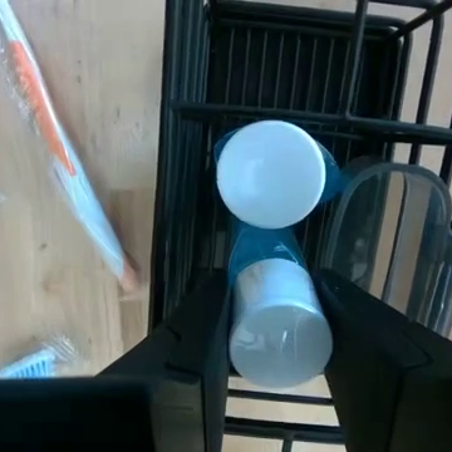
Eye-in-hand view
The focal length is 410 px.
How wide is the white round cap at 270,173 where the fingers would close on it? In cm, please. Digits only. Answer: 2.2
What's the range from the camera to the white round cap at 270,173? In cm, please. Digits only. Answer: 8.4
